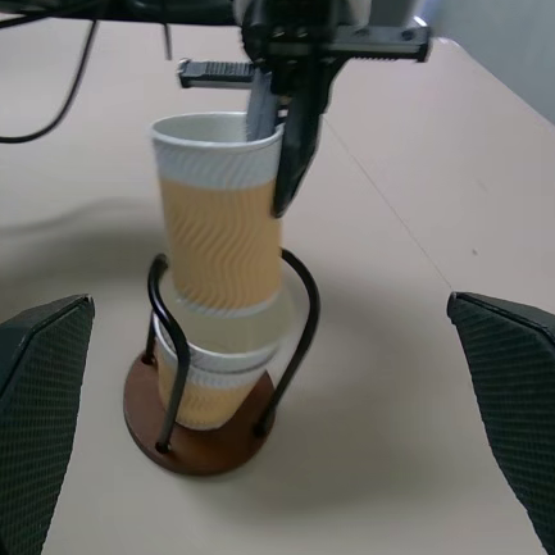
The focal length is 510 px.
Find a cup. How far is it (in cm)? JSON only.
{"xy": [218, 174], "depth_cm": 20.5}
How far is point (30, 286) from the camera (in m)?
0.378
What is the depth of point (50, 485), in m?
0.077
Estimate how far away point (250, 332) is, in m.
0.251
